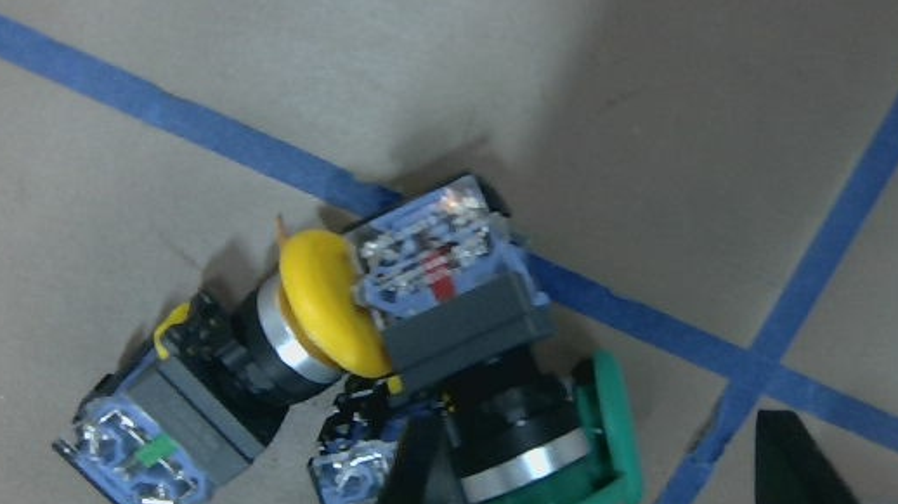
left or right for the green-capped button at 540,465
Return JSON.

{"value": "left"}

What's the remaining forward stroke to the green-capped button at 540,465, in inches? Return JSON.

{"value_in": 0.3}

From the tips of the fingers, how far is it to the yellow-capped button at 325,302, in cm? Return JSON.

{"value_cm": 6.7}

